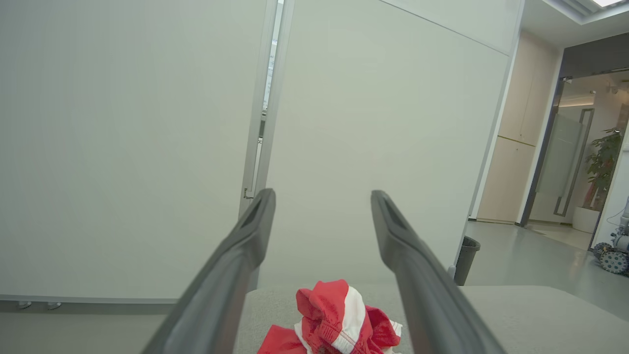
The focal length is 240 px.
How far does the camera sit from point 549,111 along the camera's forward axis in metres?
3.255

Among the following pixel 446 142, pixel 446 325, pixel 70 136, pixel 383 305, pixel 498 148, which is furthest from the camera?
pixel 498 148

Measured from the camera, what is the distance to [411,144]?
992mm

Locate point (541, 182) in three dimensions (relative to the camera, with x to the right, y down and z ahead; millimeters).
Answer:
(3355, 93, 3408)

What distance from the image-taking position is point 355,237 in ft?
3.252

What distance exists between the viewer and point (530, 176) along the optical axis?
3409mm

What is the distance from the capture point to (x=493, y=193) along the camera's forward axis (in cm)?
326.2

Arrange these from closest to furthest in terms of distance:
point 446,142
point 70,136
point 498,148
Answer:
point 70,136
point 446,142
point 498,148

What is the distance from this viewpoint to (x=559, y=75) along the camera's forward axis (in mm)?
3186

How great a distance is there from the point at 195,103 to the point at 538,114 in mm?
4347

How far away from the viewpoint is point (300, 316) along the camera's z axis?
0.448 metres

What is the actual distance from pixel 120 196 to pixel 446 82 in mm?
1273

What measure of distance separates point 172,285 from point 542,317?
1107 millimetres

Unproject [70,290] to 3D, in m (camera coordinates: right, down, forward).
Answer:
(-0.802, 0.377, 0.743)

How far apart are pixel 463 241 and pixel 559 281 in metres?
1.560

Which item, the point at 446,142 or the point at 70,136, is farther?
the point at 446,142

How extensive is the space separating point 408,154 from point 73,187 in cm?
116.9

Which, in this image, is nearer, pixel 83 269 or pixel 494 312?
pixel 494 312

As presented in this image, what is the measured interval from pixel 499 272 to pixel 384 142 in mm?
1846

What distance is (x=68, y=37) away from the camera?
0.627m

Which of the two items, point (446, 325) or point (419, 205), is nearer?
point (446, 325)

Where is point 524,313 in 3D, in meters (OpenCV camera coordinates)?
(0.525, 0.345, 0.572)

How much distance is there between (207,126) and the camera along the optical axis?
0.777 metres
